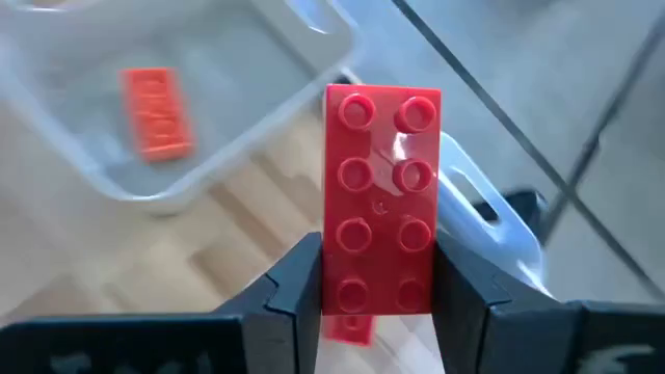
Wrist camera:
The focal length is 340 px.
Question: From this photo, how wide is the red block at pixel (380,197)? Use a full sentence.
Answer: The red block at pixel (380,197) is approximately 1.2 inches in width.

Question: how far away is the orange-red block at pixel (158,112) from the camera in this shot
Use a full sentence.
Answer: The orange-red block at pixel (158,112) has a depth from the camera of 9.4 inches.

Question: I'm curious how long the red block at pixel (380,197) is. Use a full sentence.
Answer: The real-world length of the red block at pixel (380,197) comes to approximately 2.4 inches.

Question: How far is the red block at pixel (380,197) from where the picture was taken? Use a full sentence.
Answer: The red block at pixel (380,197) has a depth from the camera of 3.5 inches.

